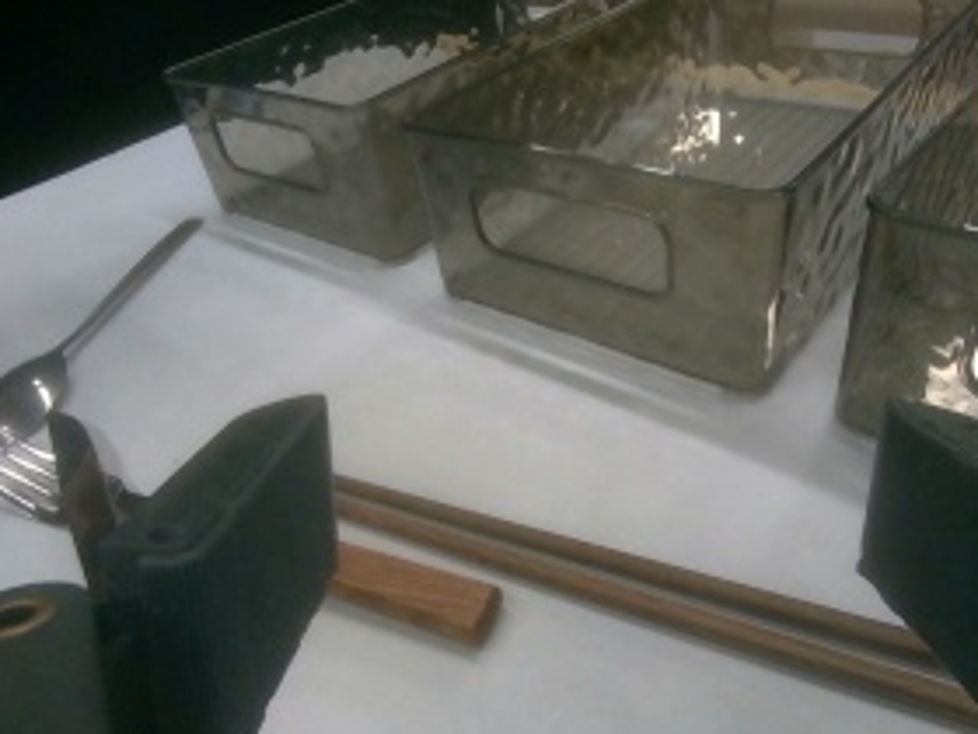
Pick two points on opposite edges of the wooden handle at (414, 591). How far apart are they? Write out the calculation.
Real size ≈ 1.5 cm
Edge pixels: (406, 621), (421, 567)
Apparent size = √((421 - 406)² + (621 - 567)²) = 56 px
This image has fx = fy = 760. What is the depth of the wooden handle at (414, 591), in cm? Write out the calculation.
Depth = focal length · real size / apparent size = 760 · 1.5 / 56 = 20.4 cm
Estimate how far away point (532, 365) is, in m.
0.29
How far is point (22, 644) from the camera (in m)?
0.06
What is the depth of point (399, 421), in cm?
27.4
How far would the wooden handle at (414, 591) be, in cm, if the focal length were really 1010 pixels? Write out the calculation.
Depth = focal length · real size / apparent size = 1010 · 1.5 / 56 = 27.1 cm
